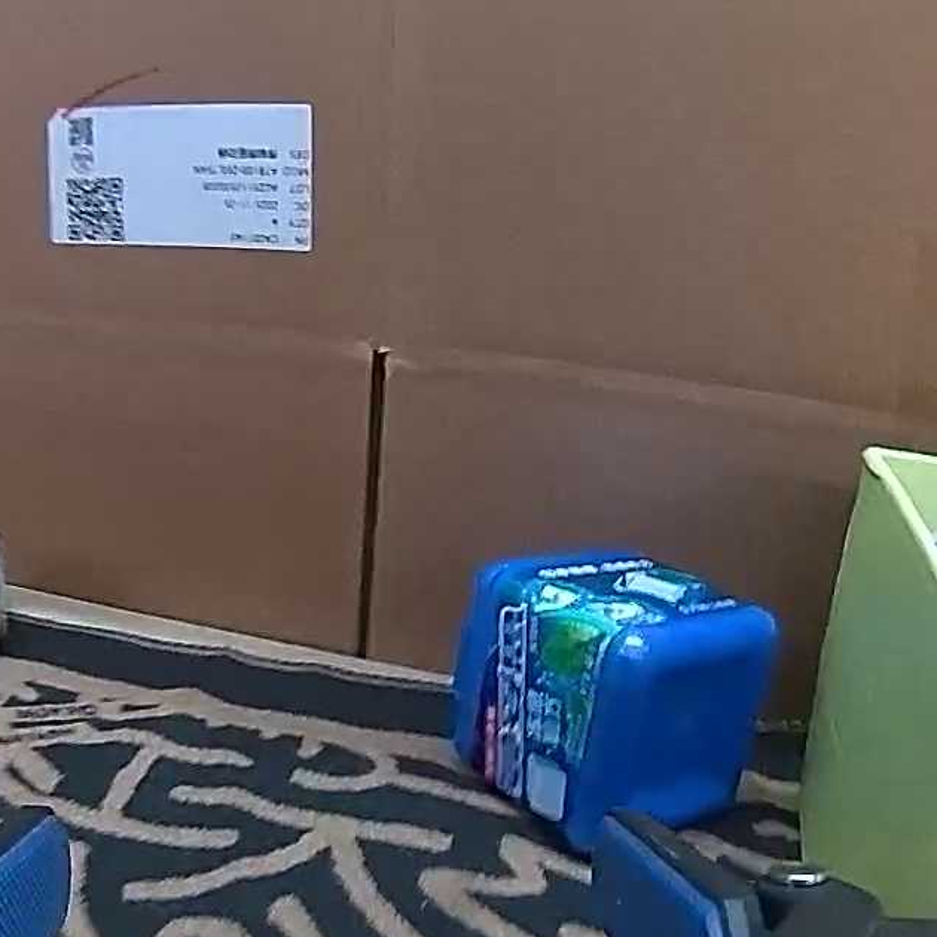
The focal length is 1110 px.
<question>What's the blue plastic-wrapped cube-shaped pack seen at <610, 686>'s width?</question>
<answer>Maybe 74 millimetres.</answer>
<question>Tell me: the box seen at <933, 799> or the blue plastic-wrapped cube-shaped pack seen at <610, 686>, which is nearer the camera?</question>
<answer>Going with the box.</answer>
<question>What's the straight distance from the box seen at <933, 799> over to the blue plastic-wrapped cube-shaped pack seen at <610, 686>?</question>
<answer>Best guess: 83 millimetres.</answer>
